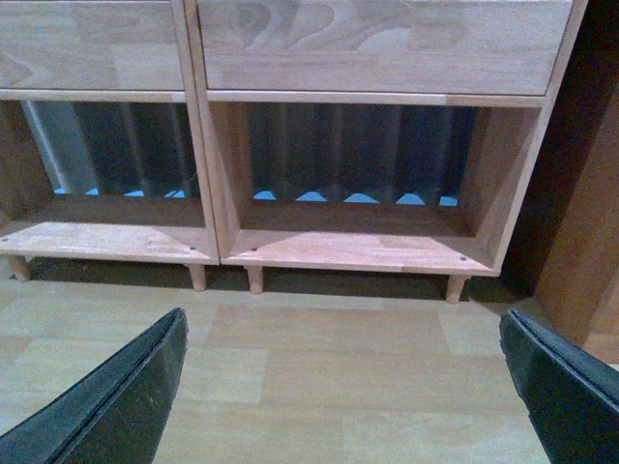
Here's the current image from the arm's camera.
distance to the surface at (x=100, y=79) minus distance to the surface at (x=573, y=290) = -10.3 centimeters
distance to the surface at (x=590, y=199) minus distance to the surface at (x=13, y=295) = -22.2 centimeters
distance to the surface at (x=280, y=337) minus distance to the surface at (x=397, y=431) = 17.3 centimeters
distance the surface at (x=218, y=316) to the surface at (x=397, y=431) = 43.7 centimeters
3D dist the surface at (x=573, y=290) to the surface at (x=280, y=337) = 58.9 centimeters
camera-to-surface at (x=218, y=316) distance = 85.5 centimeters
